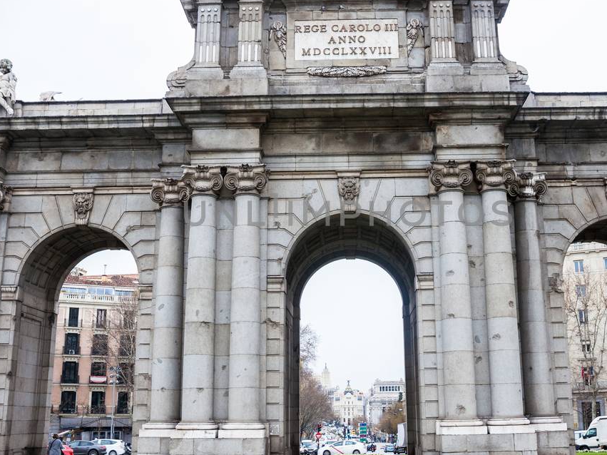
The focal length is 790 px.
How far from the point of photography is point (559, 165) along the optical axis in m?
25.2

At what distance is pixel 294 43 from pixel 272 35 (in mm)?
774

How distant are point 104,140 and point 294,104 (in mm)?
6920

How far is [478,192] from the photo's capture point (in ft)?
76.1

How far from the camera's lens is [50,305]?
2880cm

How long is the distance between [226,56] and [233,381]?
33.4 feet

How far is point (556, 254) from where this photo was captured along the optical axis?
24.7 metres

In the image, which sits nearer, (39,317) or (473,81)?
(473,81)

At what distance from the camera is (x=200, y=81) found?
2428cm

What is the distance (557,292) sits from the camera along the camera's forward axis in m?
24.3

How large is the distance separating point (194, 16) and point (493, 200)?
38.1 ft

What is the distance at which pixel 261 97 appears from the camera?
23080mm

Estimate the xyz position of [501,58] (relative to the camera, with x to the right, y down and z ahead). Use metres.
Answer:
(6.24, -5.35, 24.43)

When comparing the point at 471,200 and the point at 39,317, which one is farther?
the point at 39,317

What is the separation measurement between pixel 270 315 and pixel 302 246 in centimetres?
311

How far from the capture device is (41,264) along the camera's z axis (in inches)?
1073

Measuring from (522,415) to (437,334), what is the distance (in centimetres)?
323

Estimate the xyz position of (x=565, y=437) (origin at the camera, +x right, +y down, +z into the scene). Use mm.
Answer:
(7497, 6006, 22304)

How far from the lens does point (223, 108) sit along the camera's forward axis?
2329cm

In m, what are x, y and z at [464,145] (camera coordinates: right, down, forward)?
(4.81, -2.44, 23.21)
